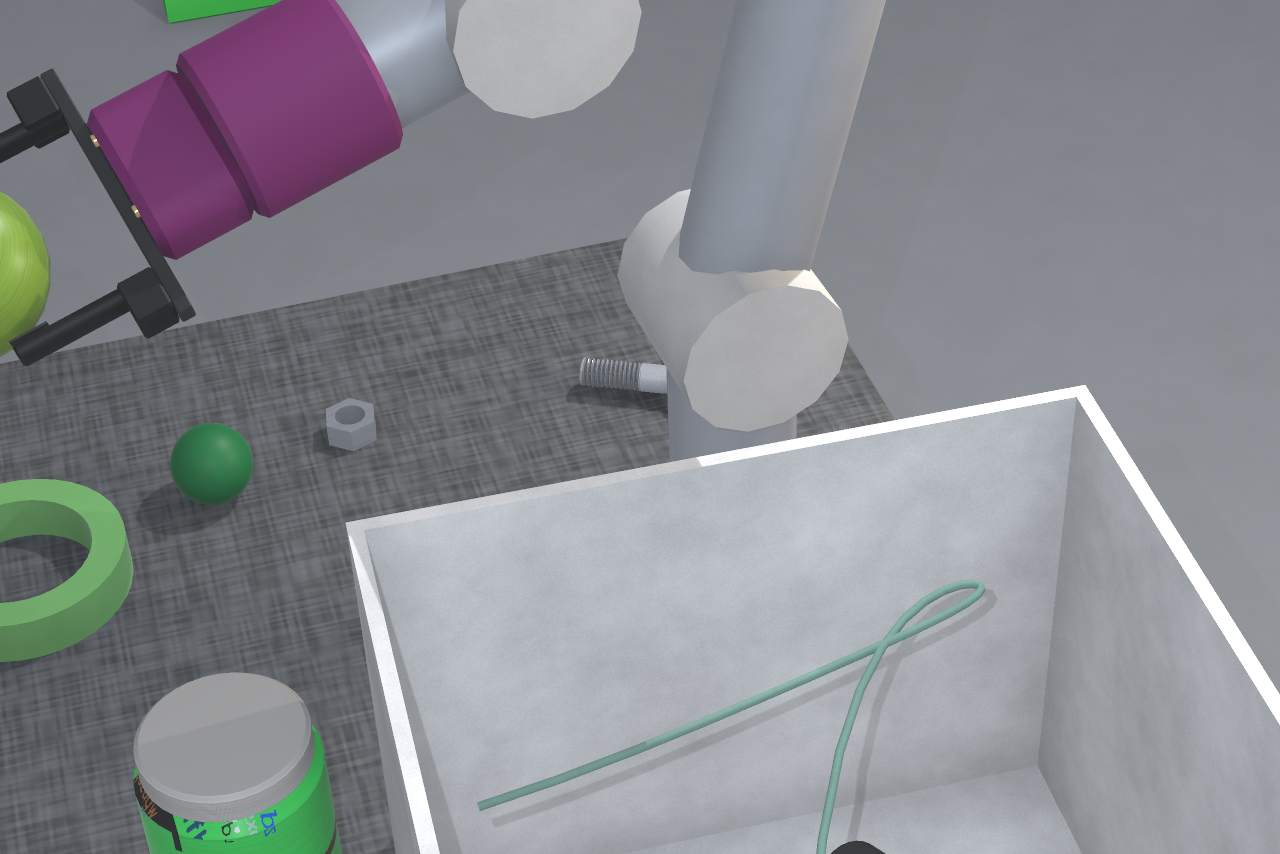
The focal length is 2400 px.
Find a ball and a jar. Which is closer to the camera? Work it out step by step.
Ball: pixel (211, 463), depth ≈ 123.1 cm
Jar: pixel (233, 771), depth ≈ 93.4 cm
Depths: 93.4 < 123.1
Answer: jar
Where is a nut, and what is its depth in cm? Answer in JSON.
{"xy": [351, 424], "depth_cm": 128.5}
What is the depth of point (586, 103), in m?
2.755
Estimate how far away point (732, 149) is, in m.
0.993
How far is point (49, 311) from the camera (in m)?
2.481
